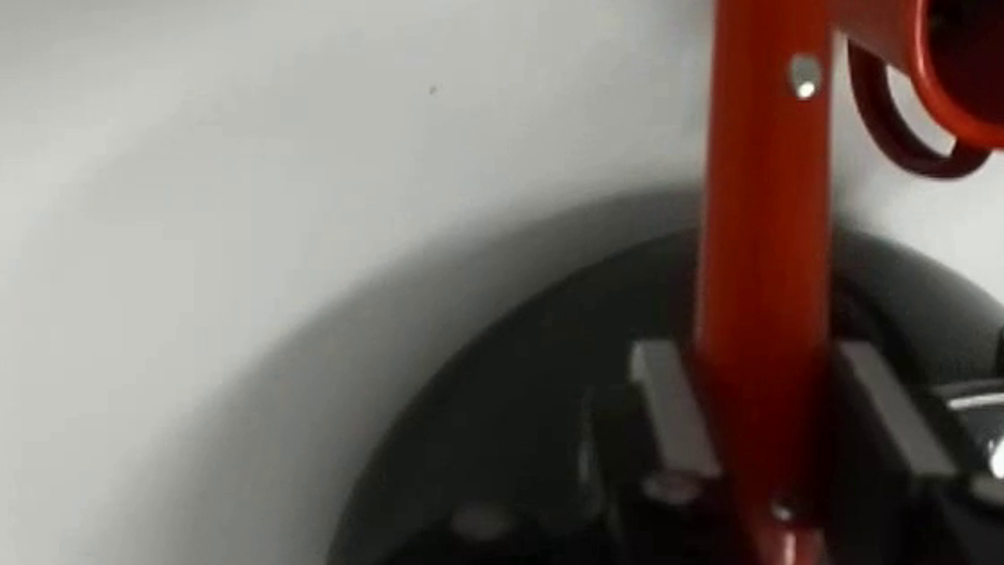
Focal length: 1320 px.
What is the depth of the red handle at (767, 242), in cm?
15.6
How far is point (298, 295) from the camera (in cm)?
34.7
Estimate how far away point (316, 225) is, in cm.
33.8
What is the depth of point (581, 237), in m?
0.370
